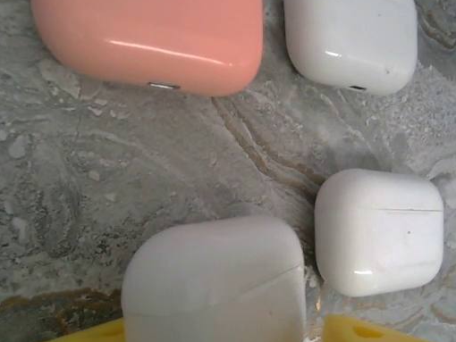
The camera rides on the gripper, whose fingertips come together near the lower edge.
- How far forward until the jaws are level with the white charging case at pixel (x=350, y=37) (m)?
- 0.061 m
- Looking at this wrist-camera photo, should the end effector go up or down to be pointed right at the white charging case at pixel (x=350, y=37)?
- Up
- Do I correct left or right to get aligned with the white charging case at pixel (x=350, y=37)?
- Right
